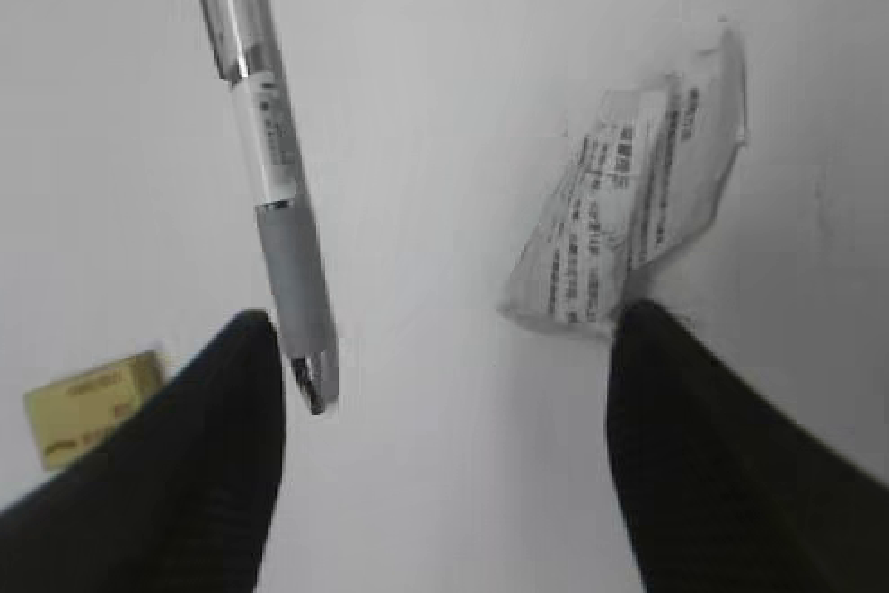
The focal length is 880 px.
Query: Someone sharing the camera's viewpoint is told to glance toward the grey-grip pen near (257, 153). With 12 o'clock straight ahead, should they glance nearer 9 o'clock or 3 o'clock?
Result: 9 o'clock
Query: To tow the grey-grip pen near (257, 153) toward the nearer side edge of the picture, do you pull it left?
Result: yes
